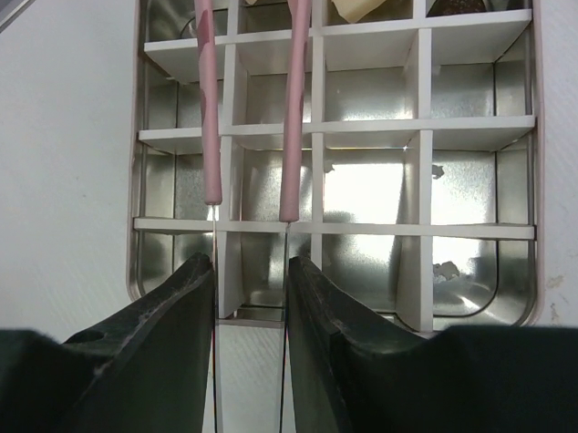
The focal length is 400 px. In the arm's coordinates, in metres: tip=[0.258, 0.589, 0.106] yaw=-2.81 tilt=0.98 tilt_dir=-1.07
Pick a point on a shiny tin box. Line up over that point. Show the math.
Shiny tin box: pixel (527, 131)
Where the gripper would land: (287, 257)
Error right in the image ≈ 0.111 m
Error up in the image ≈ 0.054 m
Image right, in the arm's axes = (cos(yaw), sin(yaw)) = (cos(-2.81), sin(-2.81)) = (-0.946, -0.326)
Image up, in the arm's axes = (-sin(yaw), cos(yaw)) = (0.326, -0.946)
Move = error right · image right + error up · image up = 0.111 · (-0.946, -0.326) + 0.054 · (0.326, -0.946) = (-0.087, -0.087) m
Goal = tip + move = (0.258, 0.589) + (-0.087, -0.087) = (0.171, 0.502) m
Distance to move = √((-0.087)² + (-0.087)²) = 0.123 m
Already lined up (within 0.02 m)? 0.123 ≥ 0.02, so no
